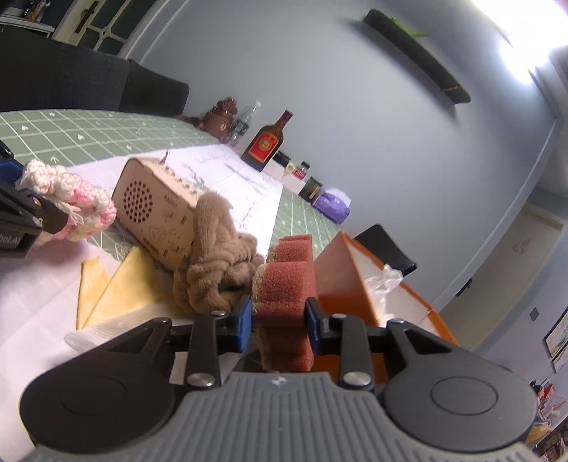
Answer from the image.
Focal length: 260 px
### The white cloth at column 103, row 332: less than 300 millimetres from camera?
yes

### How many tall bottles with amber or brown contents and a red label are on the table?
There is one such bottle.

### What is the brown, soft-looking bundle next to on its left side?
A tan box with dark markings

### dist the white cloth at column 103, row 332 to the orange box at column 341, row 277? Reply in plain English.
approx 205 millimetres

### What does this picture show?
A black gripper holds a reddish-brown object at a cluttered table with a tan patterned box, a brown soft bundle, an orange-brown box and some bottles.

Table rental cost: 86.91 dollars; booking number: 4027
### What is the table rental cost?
The table rental cost is 86.91 dollars.

